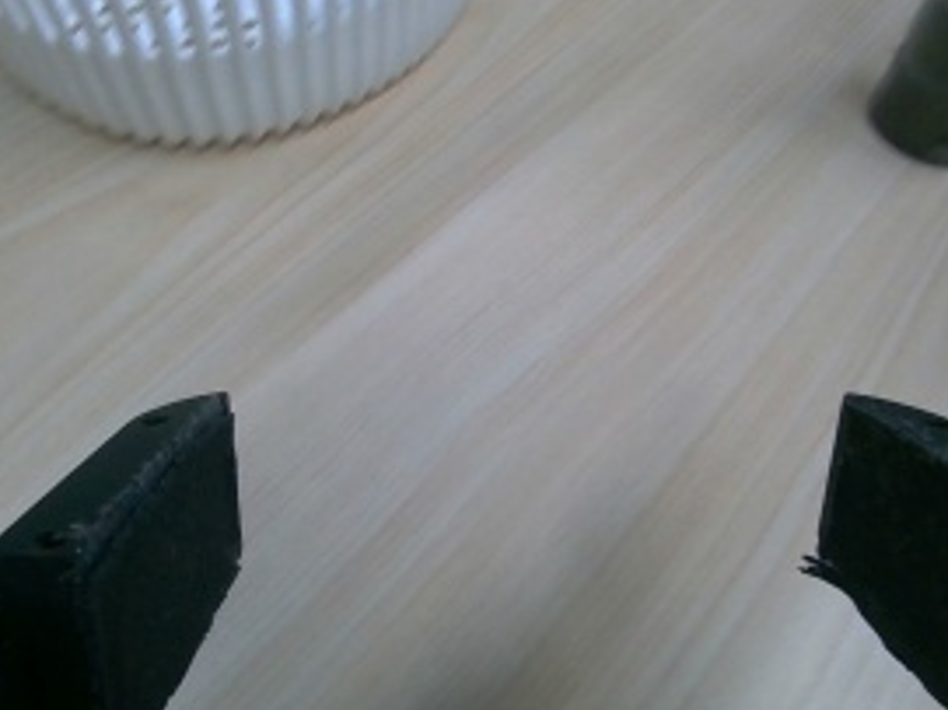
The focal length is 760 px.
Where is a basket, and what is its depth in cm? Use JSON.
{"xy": [183, 54], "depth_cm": 17.5}
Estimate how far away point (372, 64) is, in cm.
20.3
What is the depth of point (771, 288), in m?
0.195
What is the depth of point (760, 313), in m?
0.191
